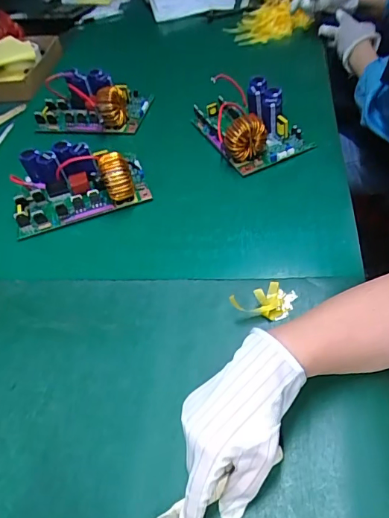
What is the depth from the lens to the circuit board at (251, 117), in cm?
70.4
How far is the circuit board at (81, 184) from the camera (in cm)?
62.3
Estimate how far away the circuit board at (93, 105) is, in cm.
77.5
